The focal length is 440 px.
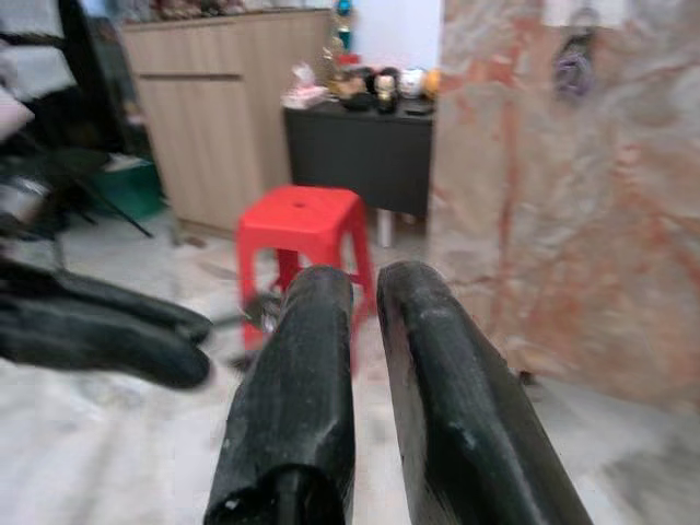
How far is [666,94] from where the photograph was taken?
592mm

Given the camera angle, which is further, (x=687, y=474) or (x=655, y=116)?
(x=687, y=474)

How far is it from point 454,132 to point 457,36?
0.149 m

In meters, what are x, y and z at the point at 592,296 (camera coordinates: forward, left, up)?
(0.761, -0.428, -0.075)

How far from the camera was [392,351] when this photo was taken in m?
0.083

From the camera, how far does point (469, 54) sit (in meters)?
0.690

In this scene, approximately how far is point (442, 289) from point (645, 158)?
2.316 ft

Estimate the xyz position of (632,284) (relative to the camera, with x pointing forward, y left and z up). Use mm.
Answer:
(721, -473, -52)

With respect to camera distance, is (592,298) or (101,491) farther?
(101,491)

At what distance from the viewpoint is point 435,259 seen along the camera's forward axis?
0.880 m

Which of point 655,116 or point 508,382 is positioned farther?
point 655,116

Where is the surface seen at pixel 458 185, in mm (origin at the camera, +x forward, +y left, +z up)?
(793, -202, 124)

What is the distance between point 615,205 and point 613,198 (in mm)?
11

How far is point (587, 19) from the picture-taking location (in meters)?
0.599

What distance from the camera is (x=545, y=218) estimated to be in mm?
744

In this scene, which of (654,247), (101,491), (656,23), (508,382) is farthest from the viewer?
(101,491)

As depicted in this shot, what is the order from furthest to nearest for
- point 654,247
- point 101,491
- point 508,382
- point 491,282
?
point 101,491 > point 491,282 > point 654,247 > point 508,382

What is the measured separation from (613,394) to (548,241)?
0.329 metres

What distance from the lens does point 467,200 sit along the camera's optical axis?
0.798m

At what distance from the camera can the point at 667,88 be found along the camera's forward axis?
23.18 inches

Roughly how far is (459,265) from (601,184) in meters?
0.283

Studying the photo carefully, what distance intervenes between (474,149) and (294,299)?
0.735 m

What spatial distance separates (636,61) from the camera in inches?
23.34
